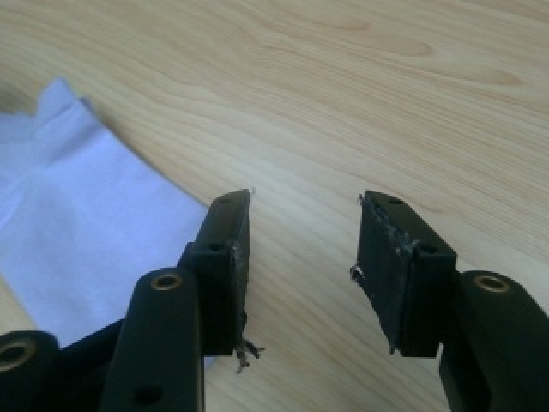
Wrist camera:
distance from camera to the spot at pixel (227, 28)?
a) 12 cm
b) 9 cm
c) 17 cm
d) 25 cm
d)
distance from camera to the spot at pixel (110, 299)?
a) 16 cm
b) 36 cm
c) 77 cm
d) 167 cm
a)
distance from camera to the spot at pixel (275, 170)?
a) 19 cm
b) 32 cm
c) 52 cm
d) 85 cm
a)
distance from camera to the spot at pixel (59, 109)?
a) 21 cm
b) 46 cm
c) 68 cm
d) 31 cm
a)
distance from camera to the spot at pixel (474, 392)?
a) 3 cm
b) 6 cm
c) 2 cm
b)
